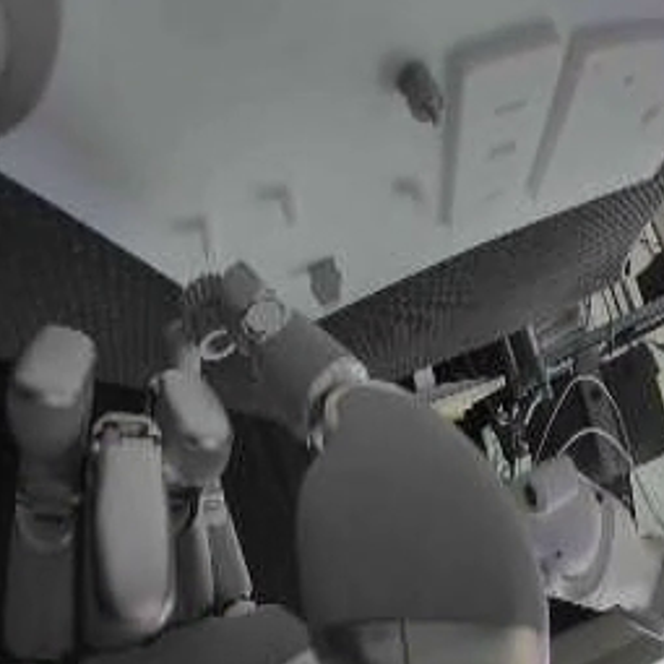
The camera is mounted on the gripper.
Give me the depth of the spot at (483, 160). Measure in m. Return JSON. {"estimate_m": 0.180}
Tell me how far into the scene the spot at (381, 238) sits, measured from the camera. Measure in m. Return JSON. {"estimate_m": 0.233}
I'd like to know which is nearer the camera: the spot at (423, 84) or the spot at (131, 264). Return JSON. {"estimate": "spot at (423, 84)"}
which is deeper the spot at (170, 170) or the spot at (305, 251)
Return JSON. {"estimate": "spot at (305, 251)"}
Depth estimate for the spot at (399, 235), please. Measure in m. Return JSON. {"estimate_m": 0.237}
